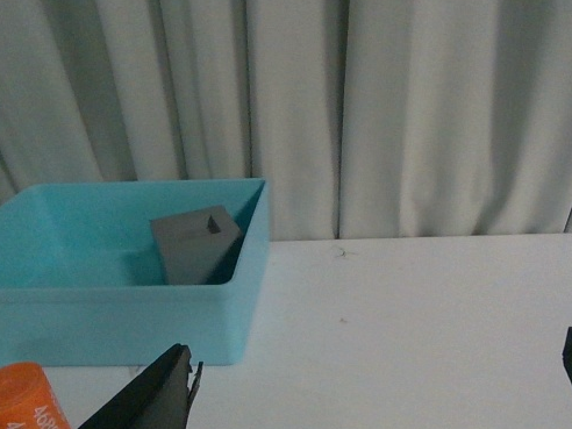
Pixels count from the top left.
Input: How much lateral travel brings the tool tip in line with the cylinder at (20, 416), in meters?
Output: 0.221 meters left
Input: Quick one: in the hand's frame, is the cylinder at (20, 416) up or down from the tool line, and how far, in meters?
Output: 0.199 meters down
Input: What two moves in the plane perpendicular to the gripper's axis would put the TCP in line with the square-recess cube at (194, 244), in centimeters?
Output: 14.3 centimeters left, 17.6 centimeters down
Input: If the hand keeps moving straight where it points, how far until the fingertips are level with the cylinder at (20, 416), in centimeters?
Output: Roughly 14.3 centimeters
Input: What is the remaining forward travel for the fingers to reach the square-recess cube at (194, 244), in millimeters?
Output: Roughly 347 millimeters
